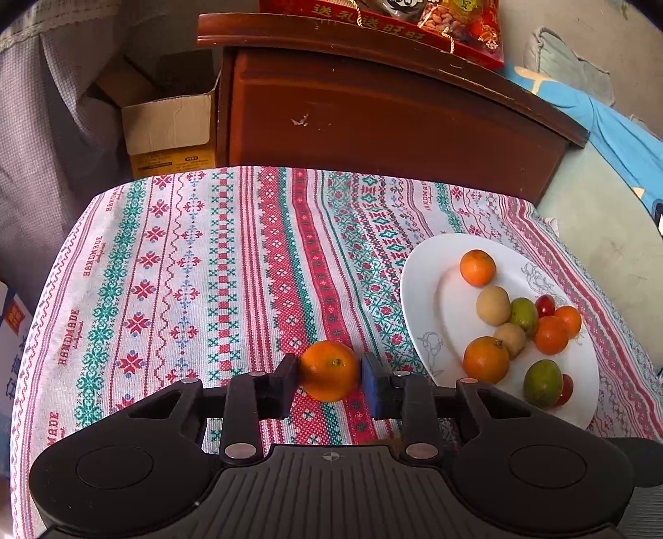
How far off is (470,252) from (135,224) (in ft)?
0.919

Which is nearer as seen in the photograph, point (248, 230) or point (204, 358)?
point (204, 358)

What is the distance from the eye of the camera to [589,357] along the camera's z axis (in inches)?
7.98

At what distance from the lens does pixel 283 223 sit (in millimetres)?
251

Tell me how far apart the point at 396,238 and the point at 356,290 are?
0.074m

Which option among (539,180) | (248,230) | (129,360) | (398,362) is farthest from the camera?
(539,180)

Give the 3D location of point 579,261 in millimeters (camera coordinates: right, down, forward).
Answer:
(360, -38, 345)

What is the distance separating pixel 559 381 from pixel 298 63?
311 mm

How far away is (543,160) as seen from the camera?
0.333 metres

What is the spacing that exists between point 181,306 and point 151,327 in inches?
0.96

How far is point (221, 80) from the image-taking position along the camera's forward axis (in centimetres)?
21.1

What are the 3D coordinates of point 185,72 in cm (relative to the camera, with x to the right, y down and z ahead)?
(-30.2, -43.9, 47.0)

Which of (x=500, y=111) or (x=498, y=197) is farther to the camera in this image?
(x=498, y=197)

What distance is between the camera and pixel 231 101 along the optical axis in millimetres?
229

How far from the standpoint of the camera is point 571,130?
0.920 ft

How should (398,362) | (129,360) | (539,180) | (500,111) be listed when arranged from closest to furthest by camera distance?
(129,360) < (398,362) < (500,111) < (539,180)

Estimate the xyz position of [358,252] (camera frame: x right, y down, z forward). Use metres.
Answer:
(0.021, -0.028, 0.245)

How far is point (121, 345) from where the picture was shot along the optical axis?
151mm

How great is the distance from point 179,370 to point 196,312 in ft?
0.137

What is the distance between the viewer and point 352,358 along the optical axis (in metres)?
0.154

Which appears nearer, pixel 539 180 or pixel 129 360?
pixel 129 360

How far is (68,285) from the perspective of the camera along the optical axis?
0.163 m

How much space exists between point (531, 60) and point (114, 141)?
766 mm
